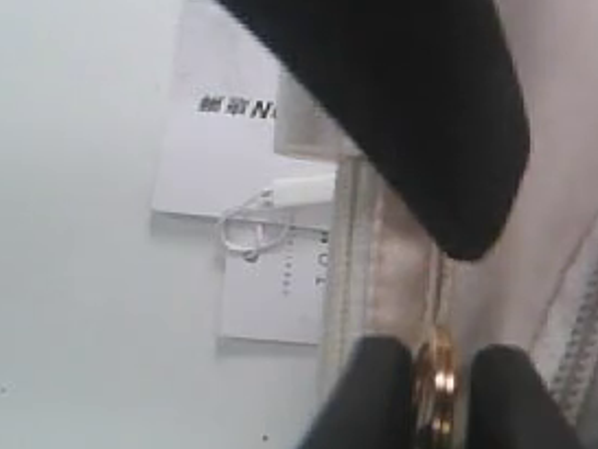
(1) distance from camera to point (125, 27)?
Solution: 34.2 cm.
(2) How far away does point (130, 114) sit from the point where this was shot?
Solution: 33.7 cm.
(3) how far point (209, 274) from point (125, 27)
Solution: 8.2 cm.
